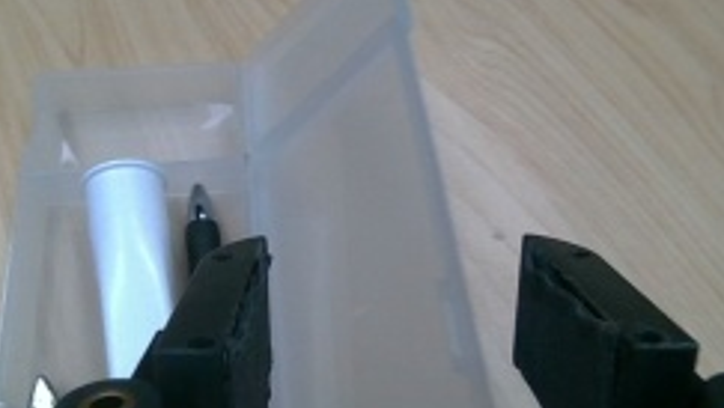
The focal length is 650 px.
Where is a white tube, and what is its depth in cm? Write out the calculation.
Position in the image: (126, 189)
Endpoints: (97, 272), (171, 263)
Size in the image = sqrt((171 - 97)^2 + (272 - 263)^2) = 75 px
Real size: about 2.1 cm
Distance = focal length * real size / size in the image = 650 * 2.1 / 75 = 18.2 cm
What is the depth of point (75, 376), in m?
0.19
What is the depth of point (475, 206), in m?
0.23
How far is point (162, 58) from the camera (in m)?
0.25
